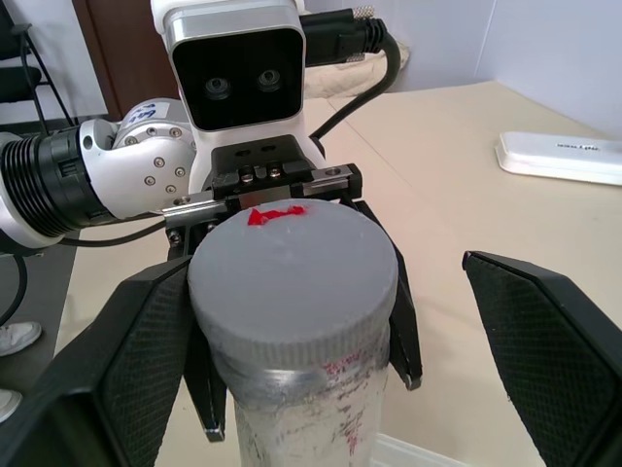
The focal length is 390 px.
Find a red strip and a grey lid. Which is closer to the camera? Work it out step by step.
Red strip: at (258, 218), depth ≈ 10.3 cm
Grey lid: at (294, 291), depth ≈ 8.2 cm
Depths: 8.2 < 10.3
Answer: grey lid
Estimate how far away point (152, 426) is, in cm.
6.8
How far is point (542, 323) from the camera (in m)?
0.071
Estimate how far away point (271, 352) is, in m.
0.075
